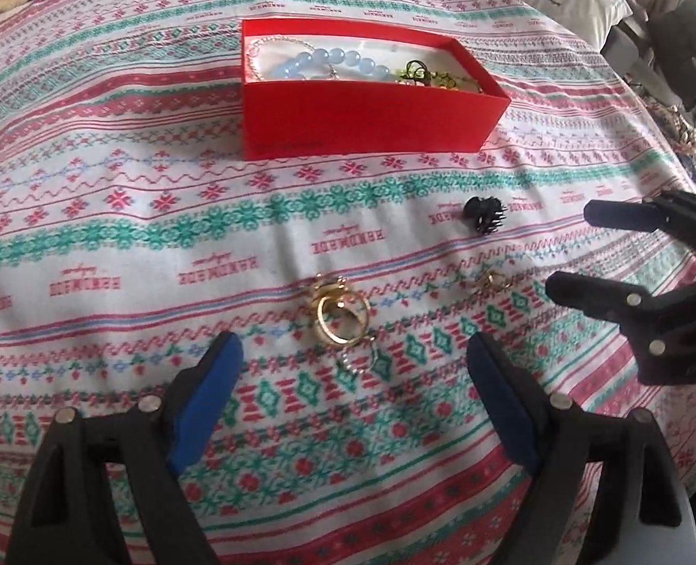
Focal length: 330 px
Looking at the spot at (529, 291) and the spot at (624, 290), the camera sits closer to the spot at (624, 290).
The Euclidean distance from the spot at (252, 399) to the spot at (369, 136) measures 0.16 m.
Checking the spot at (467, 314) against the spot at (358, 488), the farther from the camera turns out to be the spot at (467, 314).
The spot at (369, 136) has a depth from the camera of 0.19 m.
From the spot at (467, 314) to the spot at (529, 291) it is 0.04 m.
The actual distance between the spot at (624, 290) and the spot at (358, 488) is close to 0.14 m.
